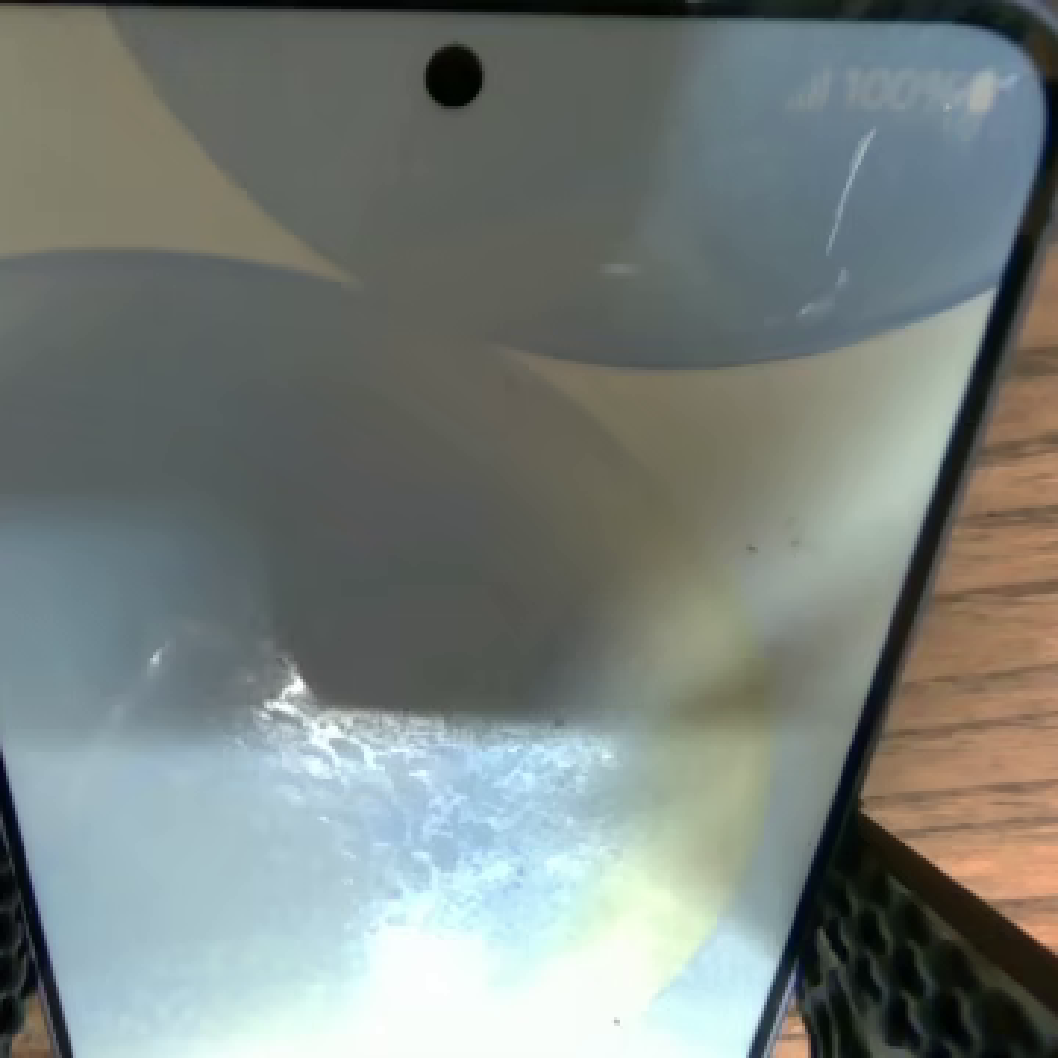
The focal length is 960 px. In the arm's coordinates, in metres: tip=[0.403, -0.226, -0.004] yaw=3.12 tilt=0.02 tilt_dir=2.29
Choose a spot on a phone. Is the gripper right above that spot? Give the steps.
Phone: at (451, 321)
Going straight down, the gripper lands at: (381, 868)
Gap right in the image ≈ 0.005 m
Gap up in the image ≈ 0.057 m
Image right, in the arm's axes = (cos(yaw), sin(yaw)) = (cos(3.12), sin(3.12)) = (-1.000, 0.022)
Image up, in the arm's axes = (-sin(yaw), cos(yaw)) = (-0.022, -1.000)
Move = gap right × image right + gap up × image up = 0.005 × (-1.000, 0.022) + 0.057 × (-0.022, -1.000) = (-0.006, -0.057) m
Goal = tip + move = (0.403, -0.226) + (-0.006, -0.057) = (0.397, -0.283) m
Distance to move = √((-0.006)² + (-0.057)²) = 0.057 m
Lined up (within 0.02 m)? 0.057 ≥ 0.02, so no
